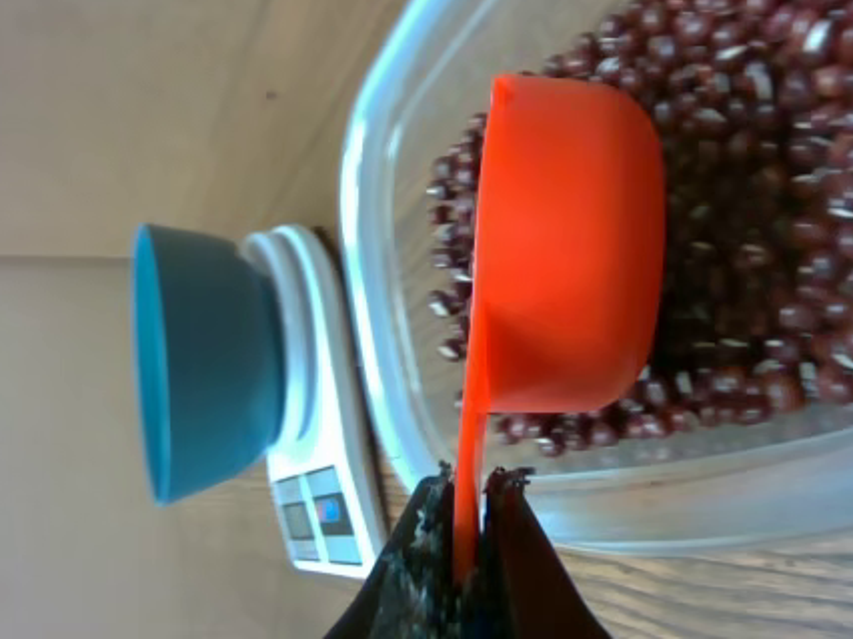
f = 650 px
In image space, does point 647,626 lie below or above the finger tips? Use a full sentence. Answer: In the image, point 647,626 is below the finger tips.
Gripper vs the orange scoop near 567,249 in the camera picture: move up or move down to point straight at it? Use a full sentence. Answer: To point right at the orange scoop near 567,249, the image-frame shift for the gripper is up.
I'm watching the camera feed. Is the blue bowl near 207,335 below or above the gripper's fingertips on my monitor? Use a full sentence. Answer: The blue bowl near 207,335 appears above the gripper's fingertips in the frame.
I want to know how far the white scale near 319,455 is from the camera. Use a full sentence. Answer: Measured from the camera, the white scale near 319,455 is 37.4 cm away.
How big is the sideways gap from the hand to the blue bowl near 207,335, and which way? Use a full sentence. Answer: Lining my fingers up with the blue bowl near 207,335 takes a sideways move of 14.3 cm to the left.
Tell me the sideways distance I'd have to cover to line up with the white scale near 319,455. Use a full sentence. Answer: In the left-right direction, the white scale near 319,455 is displaced from the claw by 9.7 cm to the left.
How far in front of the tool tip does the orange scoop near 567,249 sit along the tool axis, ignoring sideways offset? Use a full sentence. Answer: The gripper's remaining advance to be level with the orange scoop near 567,249 is 1.8 cm.
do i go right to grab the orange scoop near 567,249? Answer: yep
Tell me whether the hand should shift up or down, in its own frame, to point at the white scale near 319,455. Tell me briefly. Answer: The gripper should go down.
